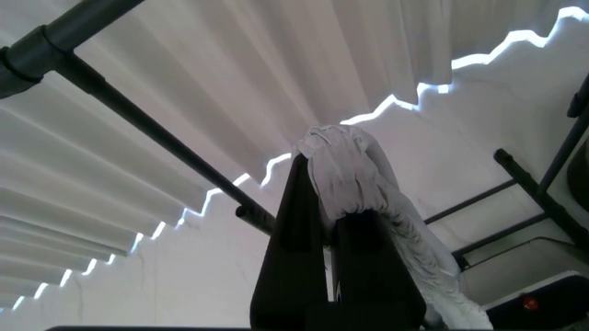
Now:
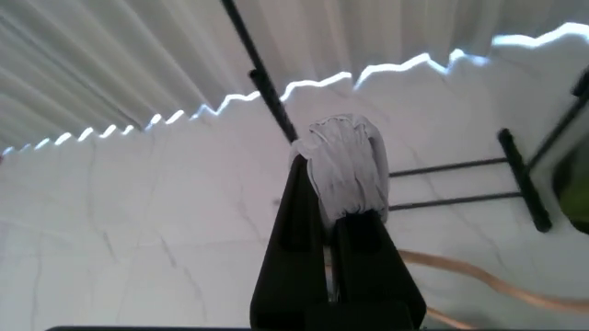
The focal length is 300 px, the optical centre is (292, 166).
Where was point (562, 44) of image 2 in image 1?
[512, 53]
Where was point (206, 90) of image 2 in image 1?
[185, 196]
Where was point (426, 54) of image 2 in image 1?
[392, 95]
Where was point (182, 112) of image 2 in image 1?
[164, 224]
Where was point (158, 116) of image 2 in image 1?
[140, 235]
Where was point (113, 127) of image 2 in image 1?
[94, 261]
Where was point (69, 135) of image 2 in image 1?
[45, 284]
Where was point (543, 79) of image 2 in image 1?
[512, 89]
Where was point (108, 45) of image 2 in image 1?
[69, 187]
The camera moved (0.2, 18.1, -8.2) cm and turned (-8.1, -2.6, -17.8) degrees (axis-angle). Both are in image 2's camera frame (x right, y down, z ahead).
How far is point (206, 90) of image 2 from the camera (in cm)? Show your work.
Match in image 1: (185, 196)
Lens distortion: small
With the camera's turn undone = (185, 196) rotated by (8.1, 2.6, 17.8) degrees = (202, 122)
Shift in y = 122 - 90 = 32 px
Pixels from centre = 122 - 166 = -44 px
Depth = (focal length * move down - pixels from centre * move ahead) / shift = (300 * 18.1 - (-44) * (-8.2)) / 32 = (5430 - 360.8) / 32 = 5069.2 / 32 = 158.4 cm
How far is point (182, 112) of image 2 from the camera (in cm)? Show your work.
Match in image 1: (164, 224)
Lens distortion: small
With the camera's turn undone = (164, 224) rotated by (8.1, 2.6, 17.8) degrees = (176, 142)
Shift in y = 142 - 112 = 30 px
Pixels from centre = 142 - 166 = -24 px
Depth = (focal length * move down - pixels from centre * move ahead) / shift = (300 * 18.1 - (-24) * (-8.2)) / 30 = (5430 - 196.8) / 30 = 5233.2 / 30 = 174.4 cm
